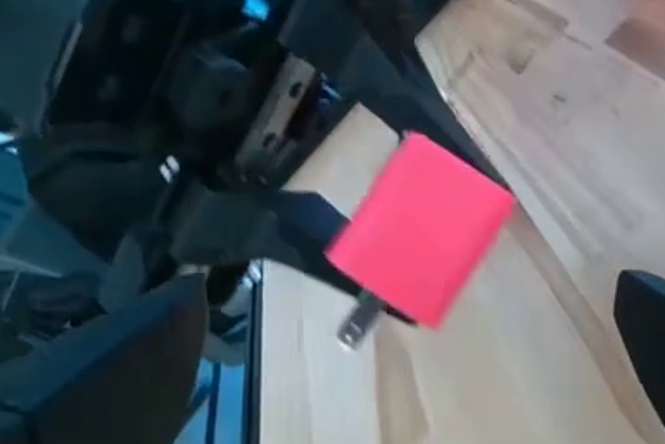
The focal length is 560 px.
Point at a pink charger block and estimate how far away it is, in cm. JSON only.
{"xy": [415, 241], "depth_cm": 13.5}
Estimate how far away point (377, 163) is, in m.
0.45
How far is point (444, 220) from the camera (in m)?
0.14
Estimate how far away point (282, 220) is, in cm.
17.7
